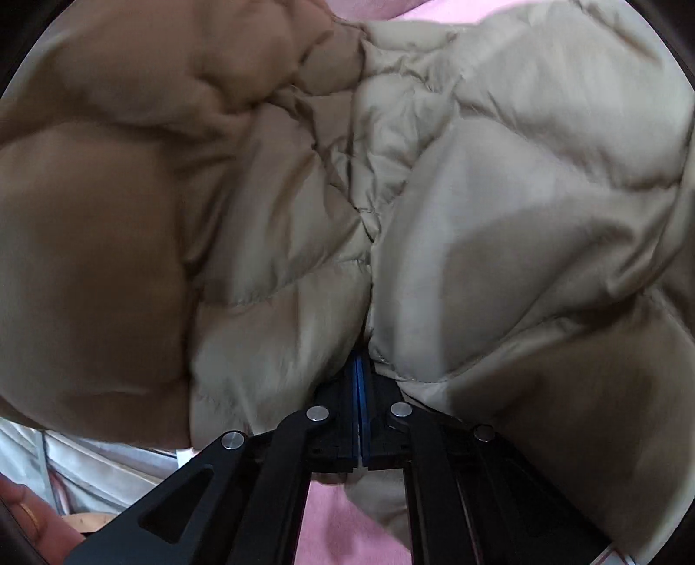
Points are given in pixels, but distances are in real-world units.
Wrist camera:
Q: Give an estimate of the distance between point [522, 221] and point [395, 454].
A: 7 centimetres
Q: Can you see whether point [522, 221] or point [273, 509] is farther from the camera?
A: point [522, 221]
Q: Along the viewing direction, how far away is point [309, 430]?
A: 7 centimetres
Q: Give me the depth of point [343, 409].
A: 8 centimetres
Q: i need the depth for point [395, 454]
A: 6 centimetres
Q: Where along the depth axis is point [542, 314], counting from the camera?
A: 6 centimetres
